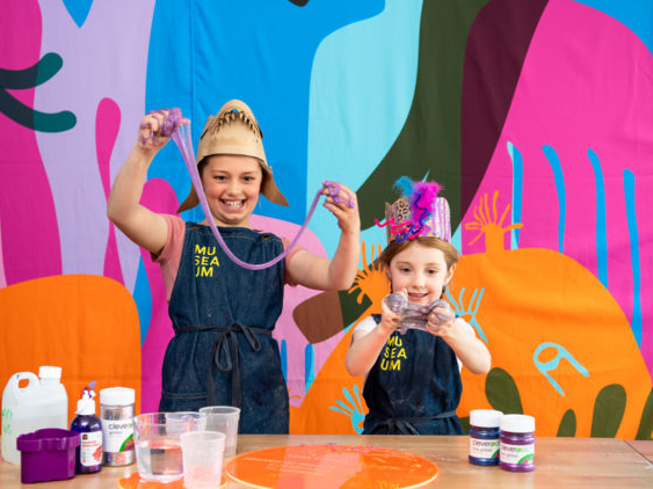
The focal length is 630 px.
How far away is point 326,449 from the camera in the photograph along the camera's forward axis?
139cm

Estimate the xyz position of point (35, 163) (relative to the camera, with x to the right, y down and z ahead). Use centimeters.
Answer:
(-130, -36, 283)

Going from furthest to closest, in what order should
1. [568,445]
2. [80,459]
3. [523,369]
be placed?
[523,369], [568,445], [80,459]

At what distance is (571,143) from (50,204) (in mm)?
2331

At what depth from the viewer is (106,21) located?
2.84 metres

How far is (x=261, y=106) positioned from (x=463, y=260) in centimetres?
113

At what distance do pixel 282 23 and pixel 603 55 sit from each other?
4.70 ft

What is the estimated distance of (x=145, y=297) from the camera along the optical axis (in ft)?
9.17

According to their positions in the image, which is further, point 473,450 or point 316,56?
point 316,56

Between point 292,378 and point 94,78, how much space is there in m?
1.61

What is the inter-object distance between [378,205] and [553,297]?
871mm

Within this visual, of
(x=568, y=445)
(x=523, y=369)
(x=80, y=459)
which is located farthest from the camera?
(x=523, y=369)

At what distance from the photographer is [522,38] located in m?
2.83

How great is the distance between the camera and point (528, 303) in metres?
2.79

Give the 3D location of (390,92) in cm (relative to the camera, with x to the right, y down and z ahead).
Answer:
(29, -68, 284)

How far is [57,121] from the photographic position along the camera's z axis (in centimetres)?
284

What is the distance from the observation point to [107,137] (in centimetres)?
284

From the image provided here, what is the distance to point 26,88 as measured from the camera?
2.83 m

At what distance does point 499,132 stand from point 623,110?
1.83 ft

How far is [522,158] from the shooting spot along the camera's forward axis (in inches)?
111

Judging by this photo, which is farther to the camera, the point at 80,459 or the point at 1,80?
the point at 1,80

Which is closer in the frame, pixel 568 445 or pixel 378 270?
pixel 568 445

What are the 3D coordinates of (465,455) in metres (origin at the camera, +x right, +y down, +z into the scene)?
(0.30, 0.45, 1.36)
